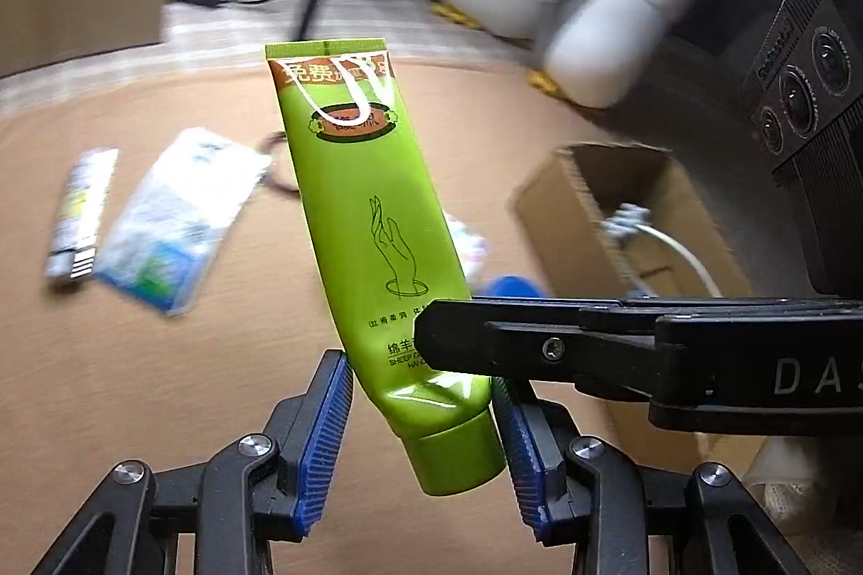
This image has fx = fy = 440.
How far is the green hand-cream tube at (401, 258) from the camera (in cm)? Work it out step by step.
Physical span: about 4.2 cm
Edges: (321, 281), (456, 243)
Apparent span = sqrt((456 - 321)^2 + (281 - 243)^2) = 140 px
Distance from the camera = focal length * physical span / apparent span = 440 * 4.2 / 140 = 13.2 cm
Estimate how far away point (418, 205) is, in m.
0.13
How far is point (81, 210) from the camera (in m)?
0.18
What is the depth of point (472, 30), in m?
0.46
